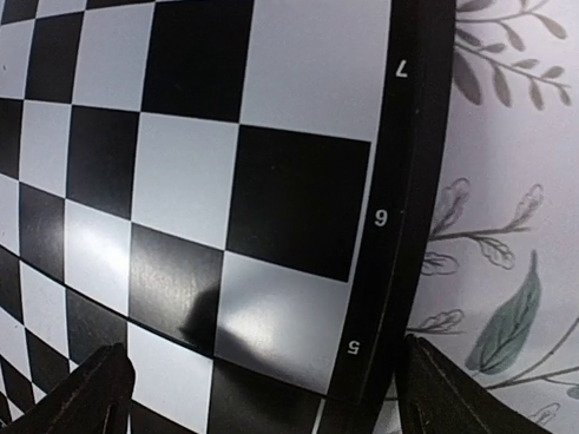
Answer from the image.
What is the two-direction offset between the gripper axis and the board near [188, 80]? left by 2.0 centimetres, then up by 6.1 centimetres
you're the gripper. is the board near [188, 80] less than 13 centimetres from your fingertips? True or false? true
